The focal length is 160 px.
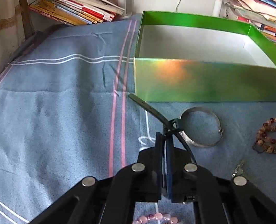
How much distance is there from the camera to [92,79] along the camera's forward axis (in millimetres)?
267

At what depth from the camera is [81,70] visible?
279mm

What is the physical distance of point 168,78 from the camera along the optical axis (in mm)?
189

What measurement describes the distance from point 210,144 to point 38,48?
0.488 metres

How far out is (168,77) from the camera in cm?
18.8

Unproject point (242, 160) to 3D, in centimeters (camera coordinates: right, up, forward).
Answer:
(12.6, -6.4, 16.0)

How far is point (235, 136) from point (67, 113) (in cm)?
23.9

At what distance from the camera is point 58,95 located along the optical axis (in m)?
0.246

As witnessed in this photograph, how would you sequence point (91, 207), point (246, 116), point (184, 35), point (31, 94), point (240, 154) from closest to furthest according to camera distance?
1. point (91, 207)
2. point (240, 154)
3. point (246, 116)
4. point (31, 94)
5. point (184, 35)

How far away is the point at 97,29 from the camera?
15.76 inches

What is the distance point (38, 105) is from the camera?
0.234 m

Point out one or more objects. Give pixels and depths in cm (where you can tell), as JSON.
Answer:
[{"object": "silver bangle", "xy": [201, 129]}, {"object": "open green box", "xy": [214, 81], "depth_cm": 18.7}, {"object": "black watch", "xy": [148, 107]}]

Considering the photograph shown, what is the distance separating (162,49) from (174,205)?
0.287m

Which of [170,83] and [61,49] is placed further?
[61,49]

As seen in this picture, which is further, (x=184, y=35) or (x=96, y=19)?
(x=96, y=19)

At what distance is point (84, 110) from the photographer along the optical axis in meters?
0.222

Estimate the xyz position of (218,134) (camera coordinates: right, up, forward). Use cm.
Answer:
(10.3, -3.1, 18.8)

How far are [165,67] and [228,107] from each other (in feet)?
0.394
